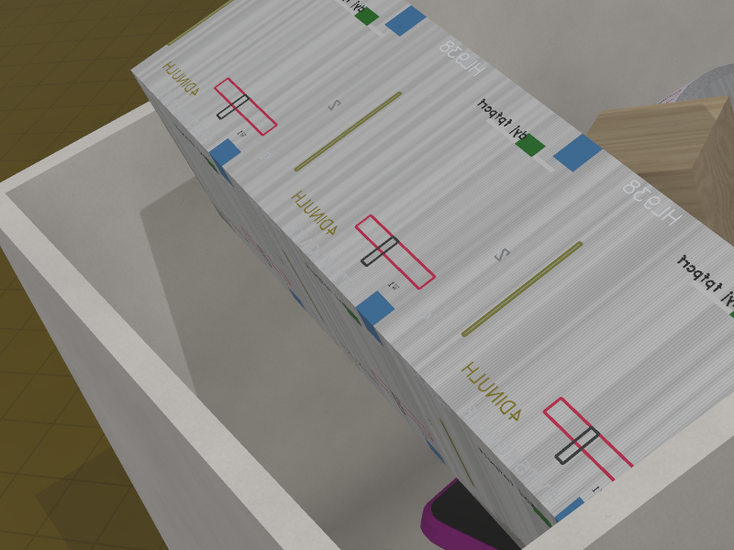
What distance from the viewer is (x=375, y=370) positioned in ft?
1.175

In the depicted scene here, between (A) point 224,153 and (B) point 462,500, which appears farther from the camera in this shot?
(B) point 462,500

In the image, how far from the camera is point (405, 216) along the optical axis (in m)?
0.324

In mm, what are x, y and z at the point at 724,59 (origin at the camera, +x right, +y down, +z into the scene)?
(161, -97, 584)

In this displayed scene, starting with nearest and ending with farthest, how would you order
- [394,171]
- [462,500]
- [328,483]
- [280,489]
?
[280,489]
[394,171]
[462,500]
[328,483]

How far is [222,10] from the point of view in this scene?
15.50 inches

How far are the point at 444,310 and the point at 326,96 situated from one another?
84 mm

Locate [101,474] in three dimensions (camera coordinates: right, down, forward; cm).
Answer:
(-13.2, 9.9, 64.5)

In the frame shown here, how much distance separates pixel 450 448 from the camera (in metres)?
0.331

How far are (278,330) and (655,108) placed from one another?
0.574 ft

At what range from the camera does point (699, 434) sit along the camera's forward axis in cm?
25.9

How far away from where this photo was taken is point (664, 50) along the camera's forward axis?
56.2cm

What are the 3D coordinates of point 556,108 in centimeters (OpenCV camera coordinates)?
(7.9, -6.9, 54.1)

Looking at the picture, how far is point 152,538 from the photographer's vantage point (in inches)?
23.58

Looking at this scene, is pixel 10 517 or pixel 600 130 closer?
pixel 600 130

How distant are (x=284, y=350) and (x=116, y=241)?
0.091 meters

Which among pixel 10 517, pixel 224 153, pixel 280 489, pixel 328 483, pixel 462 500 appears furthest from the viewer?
pixel 10 517

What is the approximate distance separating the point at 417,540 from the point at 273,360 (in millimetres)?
105

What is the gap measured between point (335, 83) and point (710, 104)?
12.2 cm

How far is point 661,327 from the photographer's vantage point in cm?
28.4

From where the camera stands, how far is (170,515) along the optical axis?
1.458 ft

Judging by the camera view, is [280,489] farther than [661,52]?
No

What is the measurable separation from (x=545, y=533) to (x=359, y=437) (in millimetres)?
307
